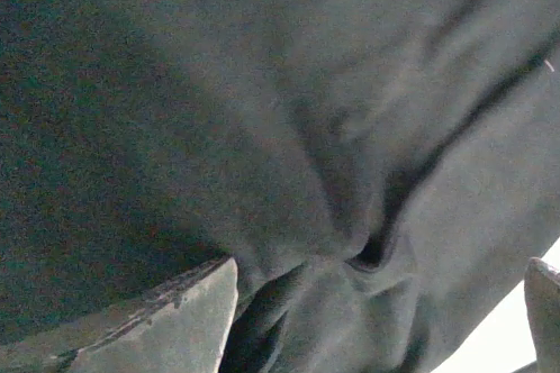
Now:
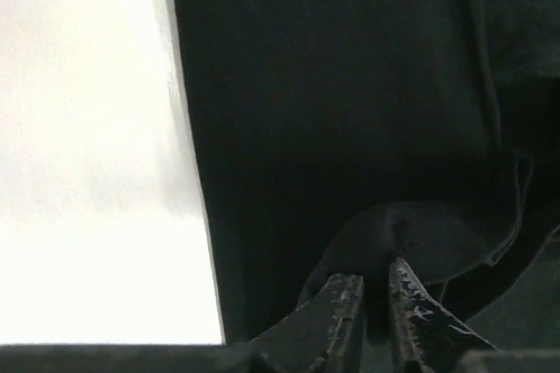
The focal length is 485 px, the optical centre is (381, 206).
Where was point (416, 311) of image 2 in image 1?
on the gripper
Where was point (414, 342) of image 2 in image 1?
on the gripper
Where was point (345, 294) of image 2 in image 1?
on the gripper
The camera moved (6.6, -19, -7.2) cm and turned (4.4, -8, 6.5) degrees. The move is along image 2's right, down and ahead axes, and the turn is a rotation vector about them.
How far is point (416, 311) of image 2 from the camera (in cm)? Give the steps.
In image 1: it moves with the camera, so can't triangulate
Depth ≈ 9.7 cm
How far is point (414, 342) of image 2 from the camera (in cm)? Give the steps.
In image 1: it moves with the camera, so can't triangulate
Depth ≈ 8.2 cm
